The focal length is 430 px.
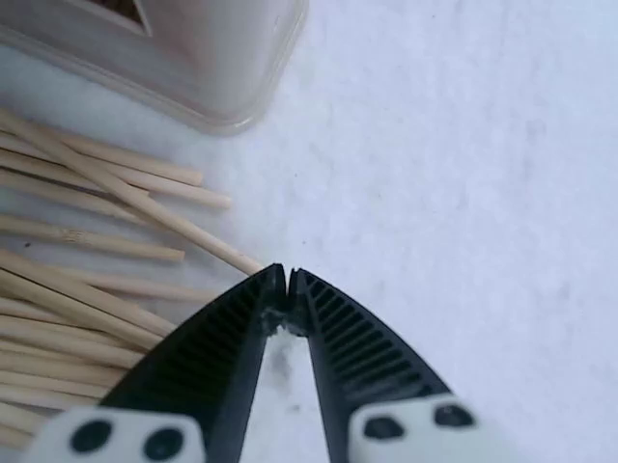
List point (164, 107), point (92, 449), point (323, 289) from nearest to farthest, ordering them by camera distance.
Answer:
1. point (92, 449)
2. point (323, 289)
3. point (164, 107)

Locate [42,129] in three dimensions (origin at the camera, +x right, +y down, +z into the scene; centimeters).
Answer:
(-10.3, -3.8, 16.2)

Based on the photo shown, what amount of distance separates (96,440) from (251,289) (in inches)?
2.39

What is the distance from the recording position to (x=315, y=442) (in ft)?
0.556

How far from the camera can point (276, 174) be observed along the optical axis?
0.182 metres

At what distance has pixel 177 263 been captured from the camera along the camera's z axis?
0.169 m

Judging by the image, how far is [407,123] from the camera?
194mm

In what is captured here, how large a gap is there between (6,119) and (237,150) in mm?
83

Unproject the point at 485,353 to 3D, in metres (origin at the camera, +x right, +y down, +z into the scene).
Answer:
(0.071, 0.052, 0.187)

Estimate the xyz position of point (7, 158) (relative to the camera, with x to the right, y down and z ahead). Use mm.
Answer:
(-113, -26, 157)

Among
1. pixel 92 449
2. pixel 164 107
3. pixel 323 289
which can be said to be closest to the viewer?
pixel 92 449

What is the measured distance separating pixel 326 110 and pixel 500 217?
3.59 inches

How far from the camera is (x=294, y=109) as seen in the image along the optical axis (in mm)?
188

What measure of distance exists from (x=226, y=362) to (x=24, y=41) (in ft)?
0.505

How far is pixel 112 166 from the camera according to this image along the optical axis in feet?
0.543

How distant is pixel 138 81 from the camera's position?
16.5cm

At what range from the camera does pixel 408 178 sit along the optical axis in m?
0.191

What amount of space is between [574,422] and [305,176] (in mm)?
159

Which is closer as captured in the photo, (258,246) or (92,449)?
(92,449)

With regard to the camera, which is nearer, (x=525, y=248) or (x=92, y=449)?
(x=92, y=449)

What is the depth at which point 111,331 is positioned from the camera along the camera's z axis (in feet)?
0.513

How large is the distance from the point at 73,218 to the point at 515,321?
0.186 meters

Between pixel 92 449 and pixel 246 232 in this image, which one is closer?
pixel 92 449
